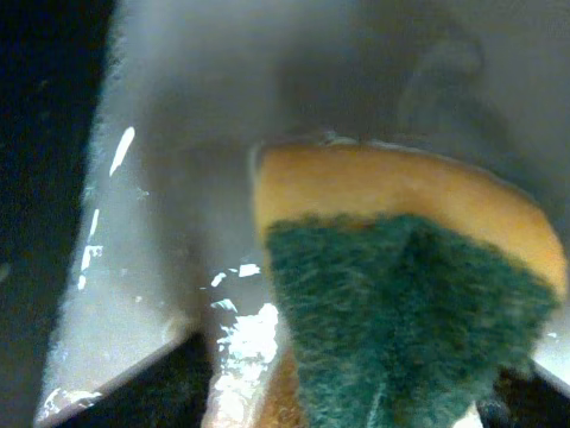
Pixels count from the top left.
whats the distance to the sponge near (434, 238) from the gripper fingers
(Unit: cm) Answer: Around 4.5 centimeters.
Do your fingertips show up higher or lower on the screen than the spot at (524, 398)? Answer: Higher.
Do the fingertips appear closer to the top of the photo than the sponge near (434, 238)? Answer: No.
